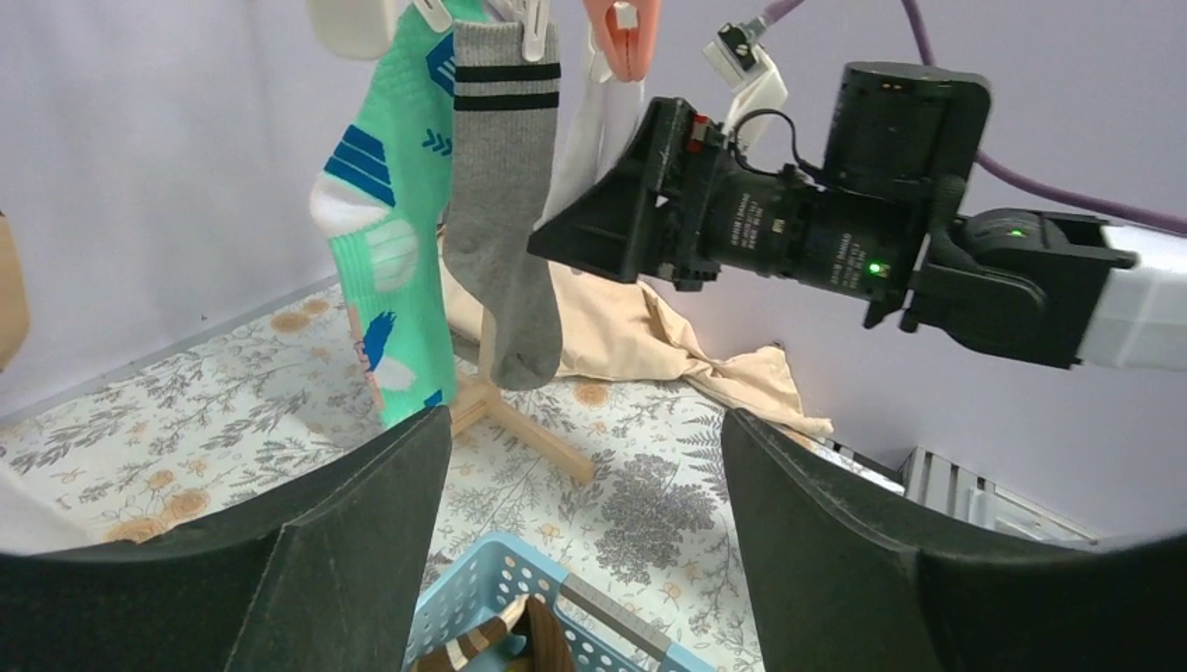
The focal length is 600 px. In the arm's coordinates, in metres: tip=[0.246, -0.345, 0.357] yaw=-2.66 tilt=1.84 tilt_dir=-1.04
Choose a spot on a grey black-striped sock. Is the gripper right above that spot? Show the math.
Grey black-striped sock: at (508, 87)
Where the gripper would land: below the picture
Error right in the picture: about -0.052 m
Error up in the picture: about 0.244 m
Picture right, in the arm's axes = (cos(yaw), sin(yaw)) = (cos(-2.66), sin(-2.66)) = (-0.886, -0.463)
Picture up, in the arm's axes = (-sin(yaw), cos(yaw)) = (0.463, -0.886)
Move = error right * picture right + error up * picture up = -0.052 * (-0.886, -0.463) + 0.244 * (0.463, -0.886) = (0.159, -0.192) m
Goal = tip + move = (0.246, -0.345) + (0.159, -0.192) = (0.405, -0.537) m
Length of the move = sqrt(0.159^2 + (-0.192)^2) = 0.249 m
Lined up (within 0.02 m)? 0.249 >= 0.02, so no
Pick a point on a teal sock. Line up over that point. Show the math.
Teal sock: at (381, 188)
Where the gripper would land: below the picture
Error right in the picture: about -0.134 m
Error up in the picture: about 0.283 m
Picture right, in the arm's axes = (cos(yaw), sin(yaw)) = (cos(-2.66), sin(-2.66)) = (-0.886, -0.463)
Picture up, in the arm's axes = (-sin(yaw), cos(yaw)) = (0.463, -0.886)
Move = error right * picture right + error up * picture up = -0.134 * (-0.886, -0.463) + 0.283 * (0.463, -0.886) = (0.250, -0.189) m
Goal = tip + move = (0.246, -0.345) + (0.250, -0.189) = (0.496, -0.534) m
Length of the move = sqrt(0.250^2 + (-0.189)^2) = 0.313 m
Lined up already (within 0.02 m)? 0.313 >= 0.02, so no
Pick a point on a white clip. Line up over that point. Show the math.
White clip: at (534, 55)
Where the gripper would land: below the picture
Error right in the picture: about -0.040 m
Error up in the picture: about 0.247 m
Picture right, in the arm's axes = (cos(yaw), sin(yaw)) = (cos(-2.66), sin(-2.66)) = (-0.886, -0.463)
Picture up, in the arm's axes = (-sin(yaw), cos(yaw)) = (0.463, -0.886)
Move = error right * picture right + error up * picture up = -0.040 * (-0.886, -0.463) + 0.247 * (0.463, -0.886) = (0.150, -0.200) m
Goal = tip + move = (0.246, -0.345) + (0.150, -0.200) = (0.396, -0.545) m
Length of the move = sqrt(0.150^2 + (-0.200)^2) = 0.250 m
Lined up already (within 0.02 m)? 0.250 >= 0.02, so no
